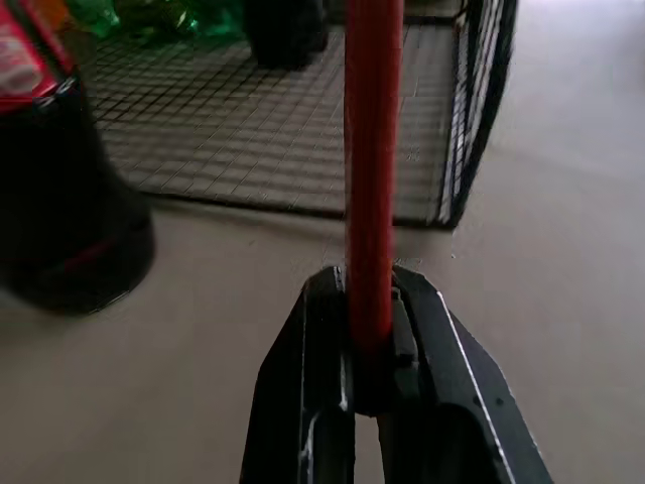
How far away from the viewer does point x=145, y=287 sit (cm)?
Around 15.9 cm.
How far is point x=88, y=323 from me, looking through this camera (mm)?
The camera is 150 mm from point x=88, y=323.
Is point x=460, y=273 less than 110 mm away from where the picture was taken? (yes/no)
No
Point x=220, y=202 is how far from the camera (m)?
About 0.187 m from the camera.
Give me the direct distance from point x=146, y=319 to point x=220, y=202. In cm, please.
Approximately 6.4 cm.
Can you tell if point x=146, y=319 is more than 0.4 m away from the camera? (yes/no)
No
